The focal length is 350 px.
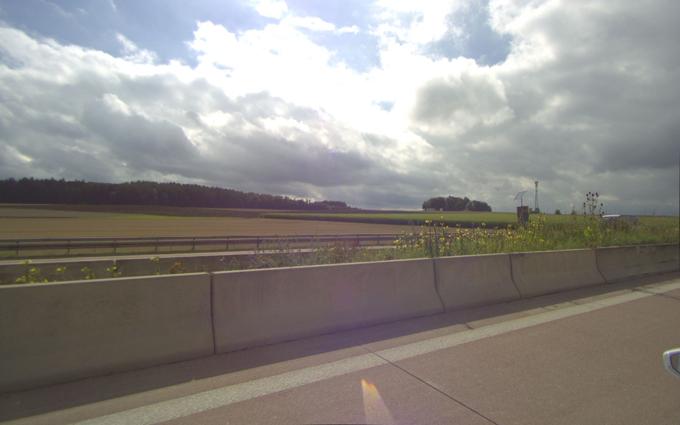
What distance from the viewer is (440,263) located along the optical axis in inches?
230

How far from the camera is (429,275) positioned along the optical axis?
5.70 meters

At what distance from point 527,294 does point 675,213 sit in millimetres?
15764

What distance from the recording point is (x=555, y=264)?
7.76 meters

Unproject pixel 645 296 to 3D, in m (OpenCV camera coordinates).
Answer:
(5.87, 1.52, 6.75)

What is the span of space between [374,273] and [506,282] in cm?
310

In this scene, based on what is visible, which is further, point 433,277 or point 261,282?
point 433,277

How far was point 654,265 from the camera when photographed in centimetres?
1036

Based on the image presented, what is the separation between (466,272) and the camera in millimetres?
6161

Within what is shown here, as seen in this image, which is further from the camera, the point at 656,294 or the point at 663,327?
the point at 656,294

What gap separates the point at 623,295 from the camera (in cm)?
679

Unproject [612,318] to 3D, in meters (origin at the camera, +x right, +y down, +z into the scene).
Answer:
(4.16, 1.53, 5.37)

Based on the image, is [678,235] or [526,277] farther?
[678,235]

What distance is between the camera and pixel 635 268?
9.67 m

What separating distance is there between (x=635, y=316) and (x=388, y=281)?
3.86 meters

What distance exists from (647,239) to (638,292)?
5392 millimetres

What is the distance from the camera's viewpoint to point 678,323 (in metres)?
4.95

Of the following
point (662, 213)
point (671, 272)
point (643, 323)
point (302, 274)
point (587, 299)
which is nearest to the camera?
point (302, 274)

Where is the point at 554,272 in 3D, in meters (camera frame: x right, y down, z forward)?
(4.62, 1.21, 7.61)

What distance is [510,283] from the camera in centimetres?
668

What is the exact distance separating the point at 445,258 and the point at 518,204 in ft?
135

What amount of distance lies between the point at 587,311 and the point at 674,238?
33.0 ft

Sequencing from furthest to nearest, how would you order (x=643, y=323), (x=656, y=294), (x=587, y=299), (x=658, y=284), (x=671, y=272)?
1. (x=671, y=272)
2. (x=658, y=284)
3. (x=656, y=294)
4. (x=587, y=299)
5. (x=643, y=323)
